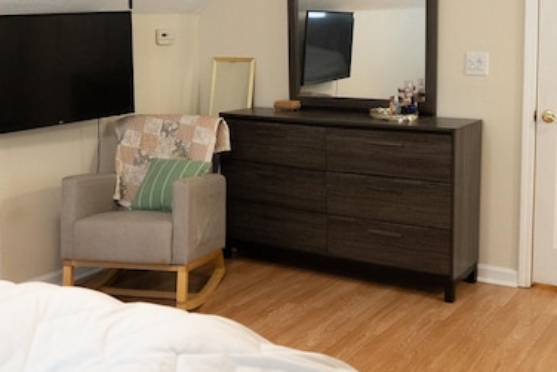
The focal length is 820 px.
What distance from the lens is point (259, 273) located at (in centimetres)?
460

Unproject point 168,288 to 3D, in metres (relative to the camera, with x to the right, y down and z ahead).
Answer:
(-0.58, 0.54, 4.35)

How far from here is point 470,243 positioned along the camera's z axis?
427cm

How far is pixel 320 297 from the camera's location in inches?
165

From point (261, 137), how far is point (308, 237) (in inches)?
24.4

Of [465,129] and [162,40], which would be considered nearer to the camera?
[465,129]

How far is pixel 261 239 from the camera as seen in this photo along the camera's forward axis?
4700 millimetres

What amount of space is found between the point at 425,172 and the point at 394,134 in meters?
0.25

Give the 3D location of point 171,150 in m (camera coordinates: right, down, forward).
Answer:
(-0.58, -0.19, 4.43)

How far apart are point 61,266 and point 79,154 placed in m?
0.62

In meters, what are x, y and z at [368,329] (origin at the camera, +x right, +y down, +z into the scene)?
(0.41, 0.65, 3.75)

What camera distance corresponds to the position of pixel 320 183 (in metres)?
4.40

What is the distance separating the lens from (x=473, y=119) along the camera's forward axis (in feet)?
14.0

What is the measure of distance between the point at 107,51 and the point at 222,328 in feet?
9.38

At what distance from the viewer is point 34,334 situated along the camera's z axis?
1.74m

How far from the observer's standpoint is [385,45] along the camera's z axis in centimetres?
445

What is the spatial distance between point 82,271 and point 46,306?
8.86 feet

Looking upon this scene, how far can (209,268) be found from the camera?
4.66m

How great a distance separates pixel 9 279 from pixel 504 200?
2.57 metres

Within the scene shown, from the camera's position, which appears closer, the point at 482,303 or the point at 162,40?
the point at 482,303
